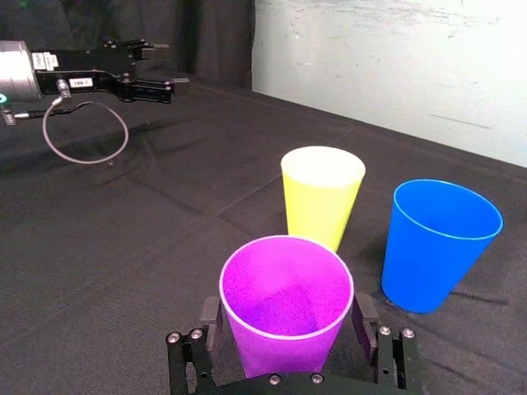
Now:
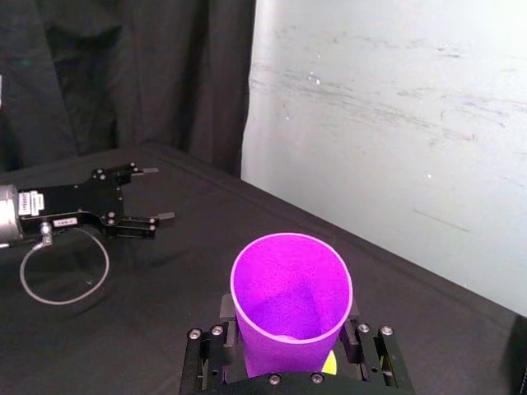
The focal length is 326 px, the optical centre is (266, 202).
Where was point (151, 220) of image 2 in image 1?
[167, 83]
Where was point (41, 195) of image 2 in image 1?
[54, 56]
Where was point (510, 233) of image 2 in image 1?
out of view
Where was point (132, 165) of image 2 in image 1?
[143, 41]
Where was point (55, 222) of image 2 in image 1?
[71, 81]
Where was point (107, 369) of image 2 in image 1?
[135, 219]
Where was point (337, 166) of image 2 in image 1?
[350, 81]
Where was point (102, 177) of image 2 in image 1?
[113, 46]
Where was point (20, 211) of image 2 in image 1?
[36, 66]
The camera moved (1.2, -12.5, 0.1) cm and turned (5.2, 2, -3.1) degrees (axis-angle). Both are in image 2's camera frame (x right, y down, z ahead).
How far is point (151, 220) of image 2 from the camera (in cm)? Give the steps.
Match in image 1: (167, 83)
Lens distortion: small
Without the rotation = (167, 83) rotated by (-5.2, -2, 3.1) degrees = (163, 109)
Disparity in y = 109 - 220 = -111 px
Pixels from centre = 109 - 202 = -93 px
Depth = (focal length * move down - pixels from centre * move ahead) / disparity = (326 * (-12.5) - (-93) * 0.1) / (-111) = (-4075 - (-9.3)) / (-111) = -4065.7 / (-111) = 36.6 cm
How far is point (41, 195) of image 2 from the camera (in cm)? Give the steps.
Match in image 1: (54, 56)
Lens distortion: small
Without the rotation = (54, 56) rotated by (-5.2, -2, 3.1) degrees = (53, 76)
Disparity in y = 76 - 195 = -119 px
Pixels from centre = 76 - 202 = -126 px
Depth = (focal length * move down - pixels from centre * move ahead) / disparity = (326 * (-12.5) - (-126) * 0.1) / (-119) = (-4075 - (-12.6)) / (-119) = -4062.4 / (-119) = 34.1 cm
